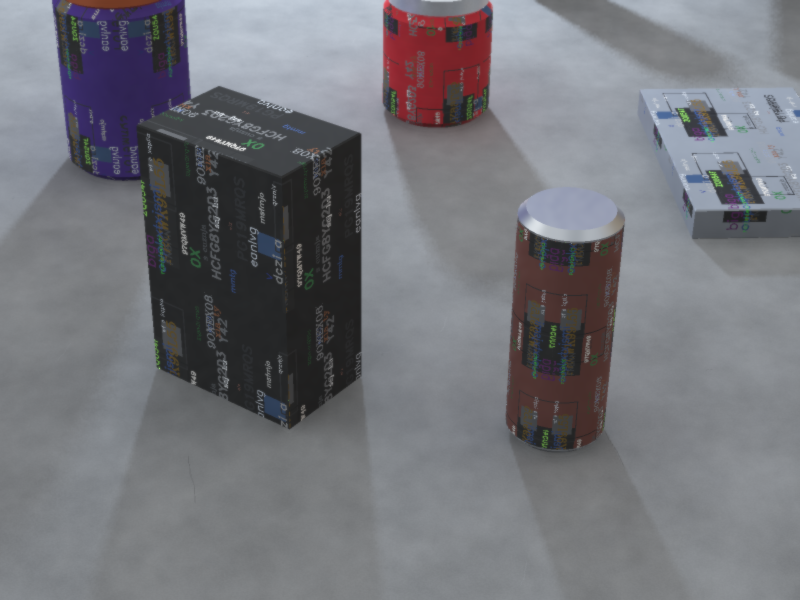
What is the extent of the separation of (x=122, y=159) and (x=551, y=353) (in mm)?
406

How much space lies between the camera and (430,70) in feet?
3.696

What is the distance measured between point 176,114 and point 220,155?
5.4 centimetres

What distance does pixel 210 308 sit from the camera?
2.718 feet

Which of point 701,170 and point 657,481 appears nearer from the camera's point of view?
point 657,481

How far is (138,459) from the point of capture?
0.809 m

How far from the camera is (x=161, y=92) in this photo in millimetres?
1048

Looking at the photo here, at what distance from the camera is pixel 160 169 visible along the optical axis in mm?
805

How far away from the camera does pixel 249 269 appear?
0.796 m

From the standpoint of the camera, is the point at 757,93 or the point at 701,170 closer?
the point at 701,170

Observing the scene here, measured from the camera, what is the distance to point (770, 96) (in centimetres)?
116.0

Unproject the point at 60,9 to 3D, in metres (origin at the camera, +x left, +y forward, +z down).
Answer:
(0.224, 1.023, -0.191)

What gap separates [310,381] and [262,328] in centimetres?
4.4

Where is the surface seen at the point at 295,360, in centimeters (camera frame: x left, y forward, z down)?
(5.5, 81.5, 3.2)

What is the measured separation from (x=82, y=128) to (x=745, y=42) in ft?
1.881

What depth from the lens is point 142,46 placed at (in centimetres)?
102.4

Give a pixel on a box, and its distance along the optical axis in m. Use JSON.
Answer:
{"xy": [728, 158], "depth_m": 1.070}

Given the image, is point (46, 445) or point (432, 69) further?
point (432, 69)
